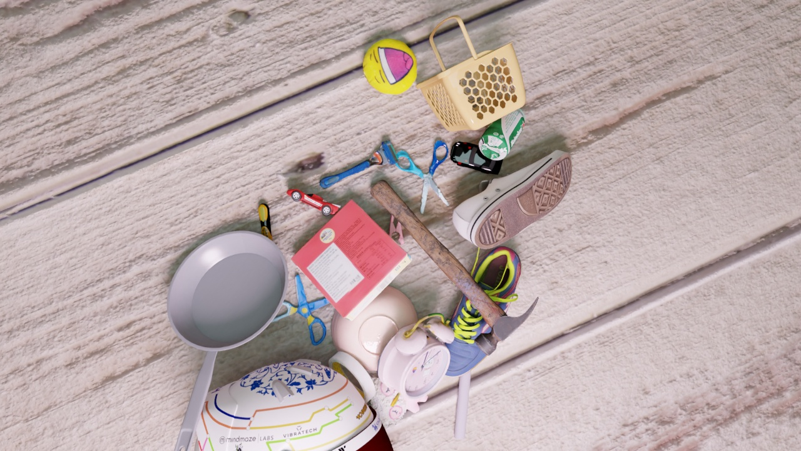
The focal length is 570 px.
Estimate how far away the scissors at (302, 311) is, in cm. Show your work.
Edges: (283, 303), (326, 329)
True span parallel to the image plane ≈ 8.6 cm
Apparent span = √((326 − 283)² + (329 − 303)²) = 50 px
Depth = focal length × true span / apparent span = 570 × 8.6 / 50 = 98.0 cm
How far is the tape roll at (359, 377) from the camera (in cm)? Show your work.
Edges: (334, 354), (375, 394)
True span parallel to the image plane ≈ 9.4 cm
Apparent span = √((375 − 334)² + (394 − 354)²) = 57 px
Depth = focal length × true span / apparent span = 570 × 9.4 / 57 = 94.0 cm
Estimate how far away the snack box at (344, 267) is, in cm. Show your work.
Edges: (382, 229), (320, 292)
True span parallel to the image plane ≈ 14.4 cm
Apparent span = √((382 − 320)² + (292 − 229)²) = 88 px
Depth = focal length × true span / apparent span = 570 × 14.4 / 88 = 93.3 cm
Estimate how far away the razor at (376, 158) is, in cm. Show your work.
Edges: (321, 179), (397, 153)
True span parallel to the image plane ≈ 13.7 cm
Apparent span = √((397 − 321)² + (179 − 153)²) = 80 px
Depth = focal length × true span / apparent span = 570 × 13.7 / 80 = 97.6 cm
